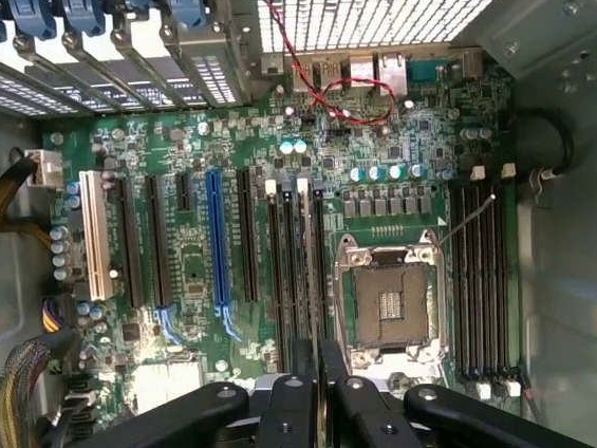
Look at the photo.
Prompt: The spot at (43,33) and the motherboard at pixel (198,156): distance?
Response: 130 millimeters

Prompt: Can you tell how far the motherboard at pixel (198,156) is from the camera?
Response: 286 millimeters

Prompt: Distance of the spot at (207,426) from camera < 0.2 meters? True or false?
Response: True

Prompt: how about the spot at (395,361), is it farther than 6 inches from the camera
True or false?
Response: True

